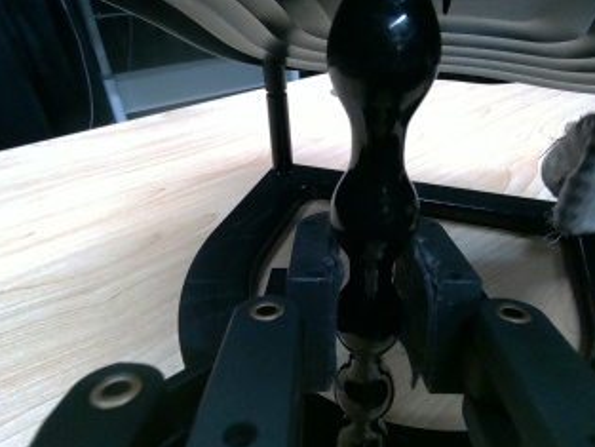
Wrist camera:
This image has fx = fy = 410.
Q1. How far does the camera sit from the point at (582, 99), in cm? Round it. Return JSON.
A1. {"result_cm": 47}

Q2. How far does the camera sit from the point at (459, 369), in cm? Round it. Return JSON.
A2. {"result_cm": 8}

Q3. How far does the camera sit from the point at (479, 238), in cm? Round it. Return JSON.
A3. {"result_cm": 27}

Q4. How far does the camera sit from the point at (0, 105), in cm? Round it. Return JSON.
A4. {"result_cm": 131}

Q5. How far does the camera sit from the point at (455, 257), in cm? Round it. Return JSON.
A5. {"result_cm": 8}

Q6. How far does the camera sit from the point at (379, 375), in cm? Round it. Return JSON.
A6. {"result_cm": 10}

